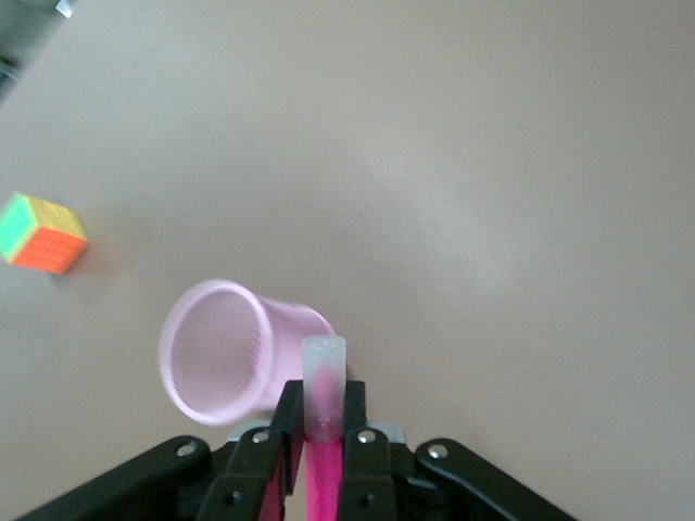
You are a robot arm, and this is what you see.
The surface at (x=302, y=28): less than 70 centimetres from camera? Write 1 for yes and 0 for no.
1
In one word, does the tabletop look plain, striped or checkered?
Plain
distance from camera to the surface at (x=35, y=153)? Round it.
61 centimetres
From the camera, how far is the pink marker at (x=321, y=390)? Round it.
14 centimetres
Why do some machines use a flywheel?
A flywheel stores rotational energy and helps keep the machine's speed steady.
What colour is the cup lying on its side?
The cup is a pale pinkish lilac.
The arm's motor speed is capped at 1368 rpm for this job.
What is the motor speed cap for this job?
1368 rpm
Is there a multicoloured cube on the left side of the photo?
Yes, there is one.
